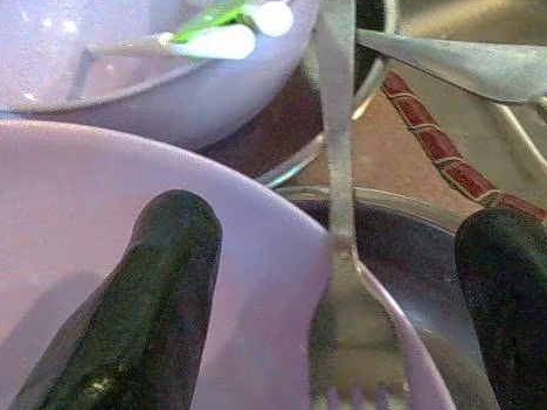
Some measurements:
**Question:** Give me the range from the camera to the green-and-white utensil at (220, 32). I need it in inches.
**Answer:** Close to 4.8 in.

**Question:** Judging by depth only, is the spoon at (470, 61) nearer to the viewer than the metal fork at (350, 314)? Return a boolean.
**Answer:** false

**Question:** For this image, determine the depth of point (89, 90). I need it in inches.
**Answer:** About 7.4 in.

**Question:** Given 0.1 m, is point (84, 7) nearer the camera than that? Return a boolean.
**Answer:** false

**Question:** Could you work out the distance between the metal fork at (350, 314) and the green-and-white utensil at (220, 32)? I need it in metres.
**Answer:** About 0.077 m.

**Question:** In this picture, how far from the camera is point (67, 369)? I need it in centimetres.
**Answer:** 5.8 cm.

